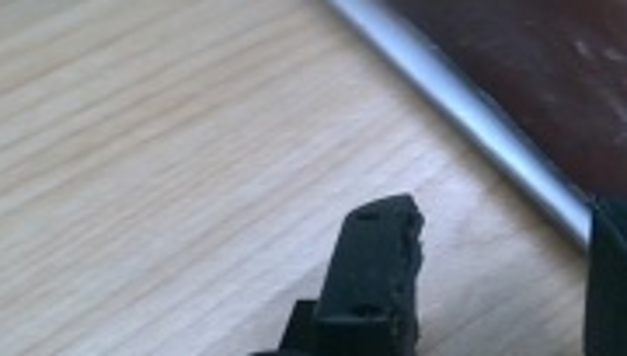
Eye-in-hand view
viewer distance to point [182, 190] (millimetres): 133
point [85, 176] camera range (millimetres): 137
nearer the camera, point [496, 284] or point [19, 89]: point [496, 284]
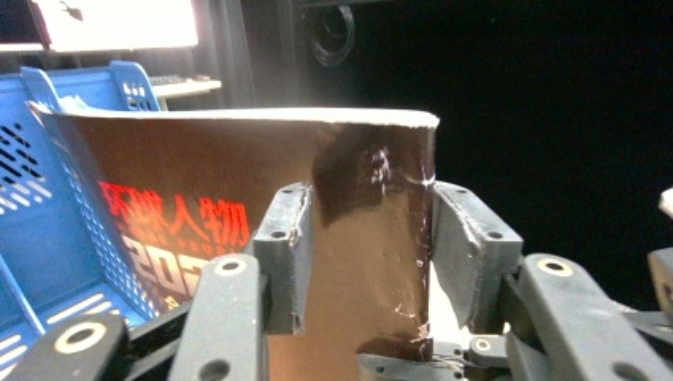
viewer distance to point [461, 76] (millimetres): 1180
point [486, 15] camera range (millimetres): 1063
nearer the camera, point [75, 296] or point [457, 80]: point [75, 296]
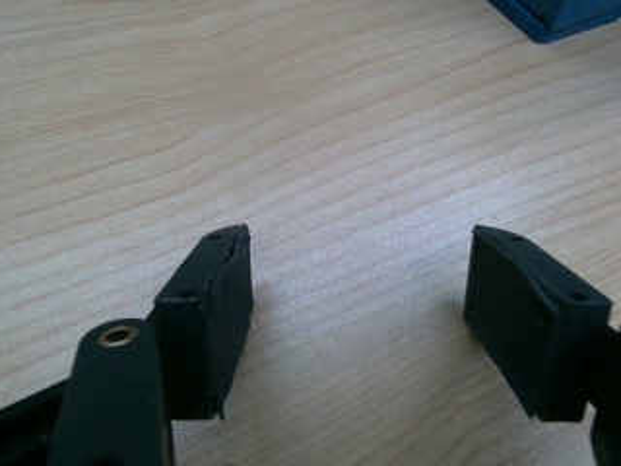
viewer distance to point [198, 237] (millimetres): 120
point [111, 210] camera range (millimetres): 126
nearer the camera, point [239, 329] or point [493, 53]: point [239, 329]
